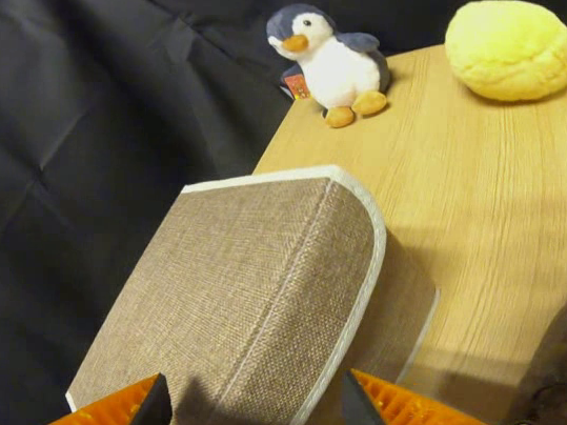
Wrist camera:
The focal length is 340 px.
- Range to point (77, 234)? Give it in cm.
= 70.9
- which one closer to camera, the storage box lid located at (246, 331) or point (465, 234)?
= storage box lid located at (246, 331)
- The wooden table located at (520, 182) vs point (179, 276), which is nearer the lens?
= point (179, 276)
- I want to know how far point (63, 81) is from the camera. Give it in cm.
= 68.4
